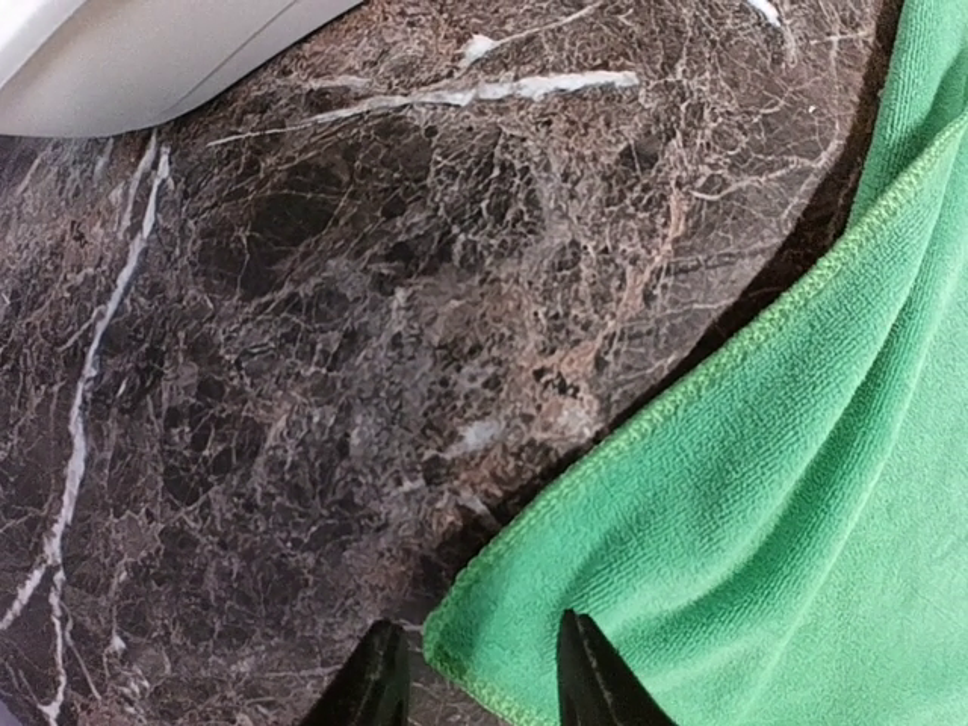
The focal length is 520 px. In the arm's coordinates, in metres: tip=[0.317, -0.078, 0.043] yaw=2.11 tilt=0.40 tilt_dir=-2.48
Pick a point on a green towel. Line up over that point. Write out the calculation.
Green towel: at (761, 537)
Where the gripper would land: (488, 587)
Gap right in the picture ≈ 0.070 m
Gap up in the picture ≈ 0.008 m
Picture right, in the arm's axes = (cos(yaw), sin(yaw)) = (cos(2.11), sin(2.11)) = (-0.513, 0.858)
Picture up, in the arm's axes = (-sin(yaw), cos(yaw)) = (-0.858, -0.513)
Move = gap right · picture right + gap up · picture up = 0.070 · (-0.513, 0.858) + 0.008 · (-0.858, -0.513) = (-0.043, 0.056) m
Target = tip + move = (0.317, -0.078) + (-0.043, 0.056) = (0.274, -0.022) m
Length of the move = √((-0.043)² + 0.056²) = 0.071 m
Lined up already (within 0.02 m)? 0.071 ≥ 0.02, so no
